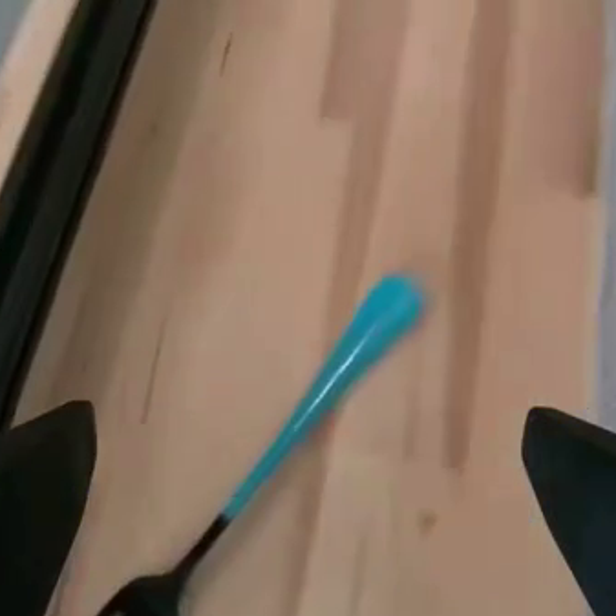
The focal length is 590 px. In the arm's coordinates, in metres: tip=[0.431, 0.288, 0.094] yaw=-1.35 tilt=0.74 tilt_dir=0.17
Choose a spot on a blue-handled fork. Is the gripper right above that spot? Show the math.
Blue-handled fork: pixel (318, 401)
Going straight down, the gripper lands at: (290, 499)
Error right in the image ≈ 0.010 m
Error up in the image ≈ 0.031 m
Image right, in the arm's axes = (cos(yaw), sin(yaw)) = (cos(-1.35), sin(-1.35)) = (0.219, -0.976)
Image up, in the arm's axes = (-sin(yaw), cos(yaw)) = (0.976, 0.219)
Move = error right × image right + error up × image up = 0.010 × (0.219, -0.976) + 0.031 × (0.976, 0.219) = (0.032, -0.003) m
Goal = tip + move = (0.431, 0.288) + (0.032, -0.003) = (0.463, 0.285) m
Length of the move = √(0.032² + (-0.003)²) = 0.032 m
Lined up (within 0.02 m)? 0.032 ≥ 0.02, so no
